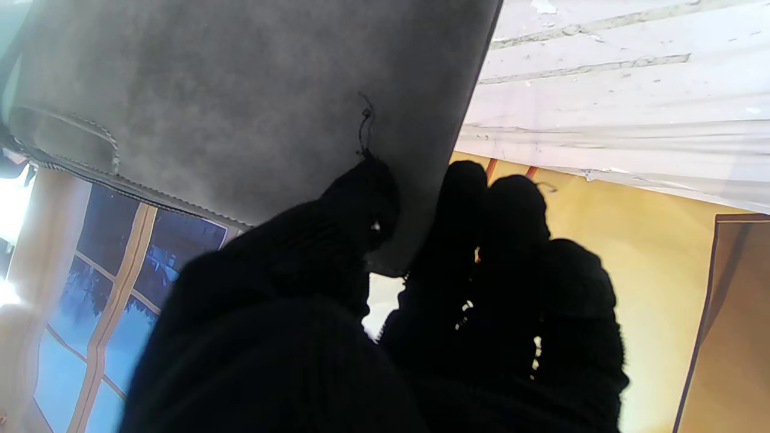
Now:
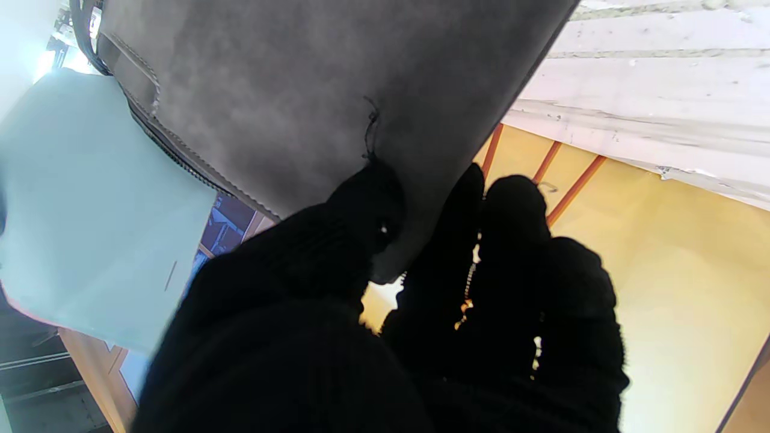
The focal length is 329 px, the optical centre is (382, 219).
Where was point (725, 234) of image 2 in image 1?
[649, 223]
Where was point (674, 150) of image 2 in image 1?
[587, 154]
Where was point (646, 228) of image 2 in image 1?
[582, 226]
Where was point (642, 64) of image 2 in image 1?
[535, 84]
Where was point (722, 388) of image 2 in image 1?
[674, 366]
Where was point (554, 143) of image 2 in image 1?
[491, 160]
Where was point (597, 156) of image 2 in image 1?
[529, 167]
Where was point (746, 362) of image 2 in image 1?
[690, 337]
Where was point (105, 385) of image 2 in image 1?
out of view
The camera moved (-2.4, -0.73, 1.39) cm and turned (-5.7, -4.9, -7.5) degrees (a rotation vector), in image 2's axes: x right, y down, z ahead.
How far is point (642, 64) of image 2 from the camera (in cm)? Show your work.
Match in image 1: (535, 84)
Lens distortion: small
Without the rotation = (535, 84) rotated by (5.7, 4.9, 7.5) degrees = (599, 62)
Parallax in x = 599 - 642 = -43 px
Pixels from centre = 599 - 382 = 217 px
Depth = (focal length * move right - pixels from centre * move ahead) / parallax = (329 * (-2.4) - 217 * 1.39) / (-43) = (-789.6 - 301.63) / (-43) = -1091.23 / (-43) = 25.4 cm
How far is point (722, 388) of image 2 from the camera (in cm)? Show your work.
Match in image 1: (674, 366)
Lens distortion: too large to triangulate
Depth: about 36.7 cm
